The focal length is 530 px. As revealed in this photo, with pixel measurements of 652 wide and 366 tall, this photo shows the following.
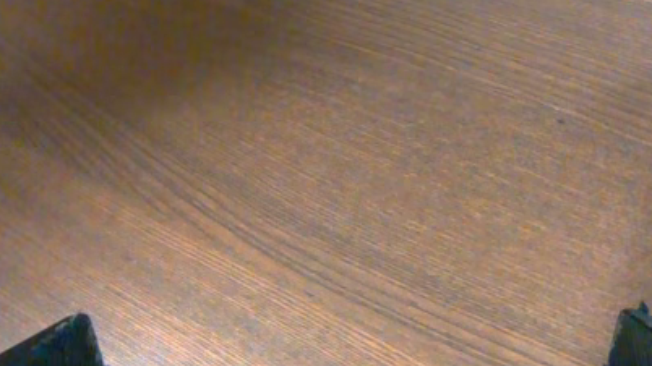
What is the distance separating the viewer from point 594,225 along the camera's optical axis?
309mm

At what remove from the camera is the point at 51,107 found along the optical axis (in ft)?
1.448

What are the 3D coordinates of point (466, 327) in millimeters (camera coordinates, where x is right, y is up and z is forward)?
(82, -85, 308)

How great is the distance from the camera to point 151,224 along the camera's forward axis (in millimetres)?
381

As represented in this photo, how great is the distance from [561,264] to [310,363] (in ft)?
0.529

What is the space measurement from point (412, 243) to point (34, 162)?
0.302 metres

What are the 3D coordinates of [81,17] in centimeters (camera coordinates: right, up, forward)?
(-21.4, 14.7, 46.9)

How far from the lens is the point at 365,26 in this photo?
396mm

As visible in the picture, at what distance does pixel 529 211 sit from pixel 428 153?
7.4 cm

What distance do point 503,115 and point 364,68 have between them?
0.106 m

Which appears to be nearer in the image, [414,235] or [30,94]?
[414,235]

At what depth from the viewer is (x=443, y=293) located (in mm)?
317

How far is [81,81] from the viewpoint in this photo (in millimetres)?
443

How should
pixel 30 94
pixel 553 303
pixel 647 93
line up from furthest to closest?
pixel 30 94, pixel 647 93, pixel 553 303

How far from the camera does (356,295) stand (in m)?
0.330

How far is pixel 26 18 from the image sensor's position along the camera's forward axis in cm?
48.5

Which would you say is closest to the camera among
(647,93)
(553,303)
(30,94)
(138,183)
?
(553,303)

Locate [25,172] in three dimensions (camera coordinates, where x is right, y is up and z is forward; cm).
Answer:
(-23.4, 0.9, 42.4)

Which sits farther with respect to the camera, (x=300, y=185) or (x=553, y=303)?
(x=300, y=185)

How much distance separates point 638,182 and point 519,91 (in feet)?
0.308

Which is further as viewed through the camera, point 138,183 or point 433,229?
point 138,183

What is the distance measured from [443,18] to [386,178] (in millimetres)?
132

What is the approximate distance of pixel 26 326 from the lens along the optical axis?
1.237 feet
